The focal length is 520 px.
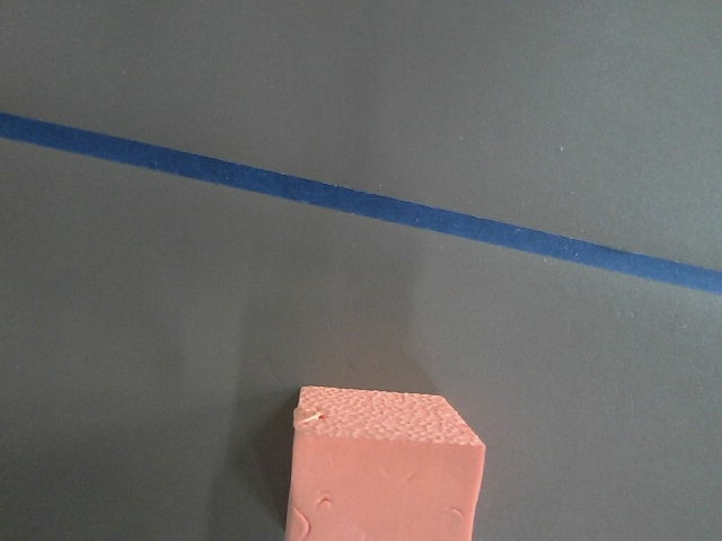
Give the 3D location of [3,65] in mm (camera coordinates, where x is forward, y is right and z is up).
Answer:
(206, -142, 82)

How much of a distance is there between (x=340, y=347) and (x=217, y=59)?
12.8cm

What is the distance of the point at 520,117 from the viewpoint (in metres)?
0.220

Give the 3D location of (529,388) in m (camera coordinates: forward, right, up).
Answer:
(0.223, 0.072, -0.049)

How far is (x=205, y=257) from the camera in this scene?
0.213m

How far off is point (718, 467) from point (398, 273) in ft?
0.545

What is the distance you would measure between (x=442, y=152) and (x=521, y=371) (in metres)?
0.098

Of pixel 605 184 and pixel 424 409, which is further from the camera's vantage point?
pixel 605 184

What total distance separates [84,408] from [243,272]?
84mm

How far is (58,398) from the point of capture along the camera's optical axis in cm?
20.9

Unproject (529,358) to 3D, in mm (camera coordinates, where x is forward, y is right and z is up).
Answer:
(223, 72, -37)

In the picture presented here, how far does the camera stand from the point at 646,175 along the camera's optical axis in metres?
0.225

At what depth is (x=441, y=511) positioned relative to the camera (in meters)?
0.161

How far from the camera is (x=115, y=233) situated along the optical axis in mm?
210

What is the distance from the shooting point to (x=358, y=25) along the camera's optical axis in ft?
0.706

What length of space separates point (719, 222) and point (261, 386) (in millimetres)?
209

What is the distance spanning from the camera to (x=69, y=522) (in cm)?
21.0

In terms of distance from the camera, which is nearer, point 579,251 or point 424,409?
point 424,409

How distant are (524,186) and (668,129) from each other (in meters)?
0.069

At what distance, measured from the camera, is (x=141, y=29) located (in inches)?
8.26

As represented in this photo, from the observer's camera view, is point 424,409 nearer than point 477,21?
Yes
